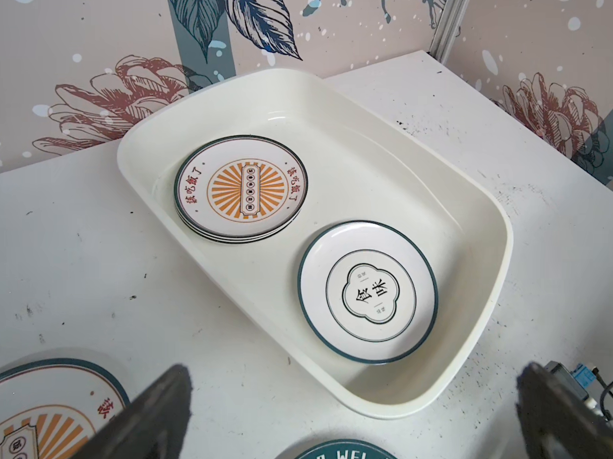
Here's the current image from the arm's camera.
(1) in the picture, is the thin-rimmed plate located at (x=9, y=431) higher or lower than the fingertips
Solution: lower
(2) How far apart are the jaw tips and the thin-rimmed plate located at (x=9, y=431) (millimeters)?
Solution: approx. 395 mm
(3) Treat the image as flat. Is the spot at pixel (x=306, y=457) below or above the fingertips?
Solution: below
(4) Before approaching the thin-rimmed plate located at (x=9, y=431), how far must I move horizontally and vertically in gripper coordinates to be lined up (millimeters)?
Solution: left: 302 mm, down: 226 mm
